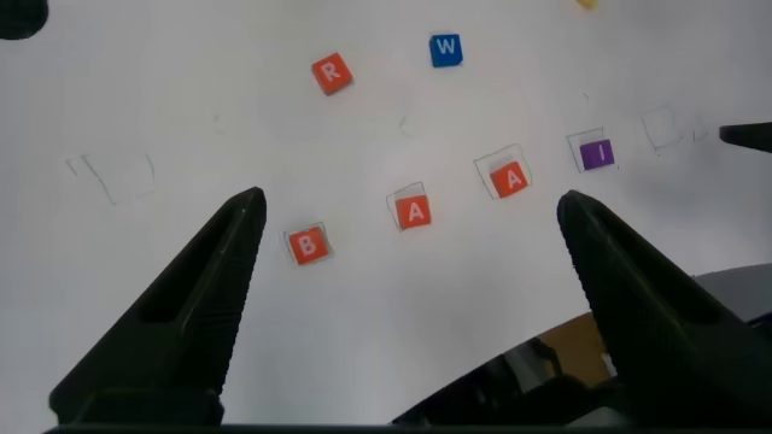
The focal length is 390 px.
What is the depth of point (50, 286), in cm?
33.7
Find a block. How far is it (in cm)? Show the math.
Pixel: (331, 70)
Edges: (324, 58), (339, 88)
Size in the image = √((339 - 324)² + (88 - 58)²) = 34 px
Real size ≈ 3.3 cm
Distance from the camera = focal length × real size / size in the image = 390 × 3.3 / 34 = 37.9 cm
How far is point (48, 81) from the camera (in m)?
0.346
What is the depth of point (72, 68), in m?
0.351
